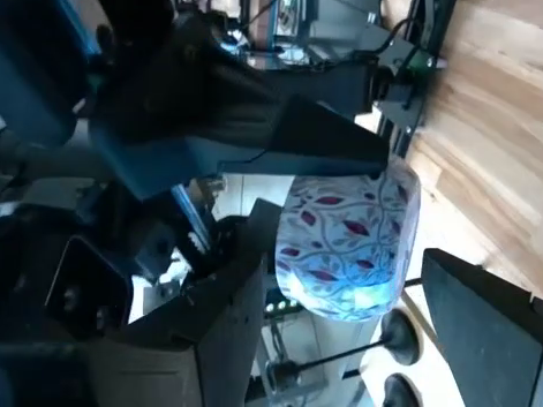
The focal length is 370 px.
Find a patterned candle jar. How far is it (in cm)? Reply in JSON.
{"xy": [349, 215], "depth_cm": 11.2}
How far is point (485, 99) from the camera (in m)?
0.494
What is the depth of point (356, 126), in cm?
12.2
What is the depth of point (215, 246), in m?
0.192
